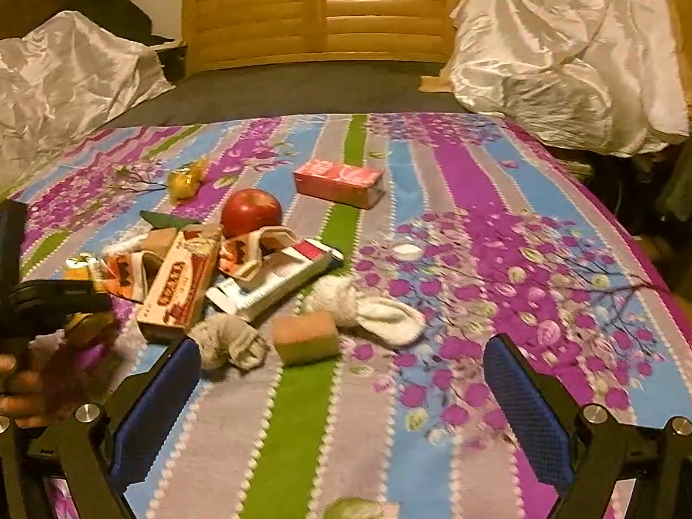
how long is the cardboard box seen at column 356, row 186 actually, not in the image Maybe 14.0 cm.
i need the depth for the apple Roughly 42.7 cm from the viewpoint.
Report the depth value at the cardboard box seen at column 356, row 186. The cardboard box seen at column 356, row 186 sits about 51.3 cm away.
